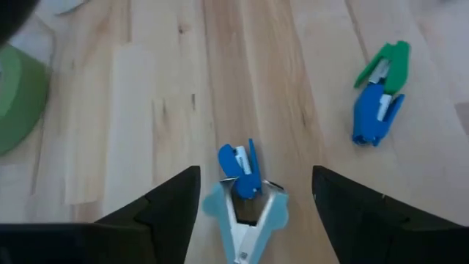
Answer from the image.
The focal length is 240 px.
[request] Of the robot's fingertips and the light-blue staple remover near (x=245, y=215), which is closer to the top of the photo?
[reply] the robot's fingertips
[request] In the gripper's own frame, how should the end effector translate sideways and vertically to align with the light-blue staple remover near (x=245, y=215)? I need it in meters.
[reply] left: 0.004 meters, then down: 0.050 meters
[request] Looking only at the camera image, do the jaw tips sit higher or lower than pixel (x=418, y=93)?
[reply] lower
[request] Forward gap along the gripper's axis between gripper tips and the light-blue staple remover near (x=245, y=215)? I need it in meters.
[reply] 0.034 meters
